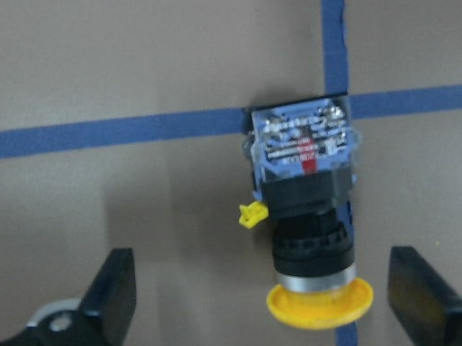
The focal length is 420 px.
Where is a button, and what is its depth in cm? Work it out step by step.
Position in the image: (304, 204)
Edge pixels: (292, 102), (313, 329)
Size in the image = √((313 − 292)² + (329 − 102)²) = 228 px
Actual size ≈ 7.8 cm
Depth = focal length × actual size / size in the image = 420 × 7.8 / 228 = 14.4 cm
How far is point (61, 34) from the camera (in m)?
0.152
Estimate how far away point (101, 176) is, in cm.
16.1
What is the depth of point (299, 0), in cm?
16.0
